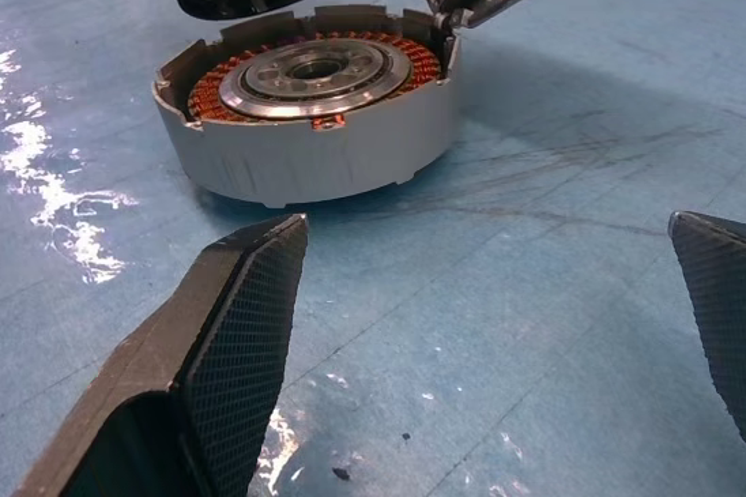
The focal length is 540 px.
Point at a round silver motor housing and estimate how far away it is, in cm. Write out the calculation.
Pixel: (277, 164)
Opposite edges: (167, 127), (456, 83)
Apparent size = sqrt((456 - 167)**2 + (127 - 83)**2) = 292 px
Actual size ~ 8.3 cm
Distance = focal length * actual size / apparent size = 540 * 8.3 / 292 = 15.3 cm
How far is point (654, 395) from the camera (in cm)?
10.4
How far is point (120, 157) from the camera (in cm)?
18.7
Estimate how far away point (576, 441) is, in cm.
9.8
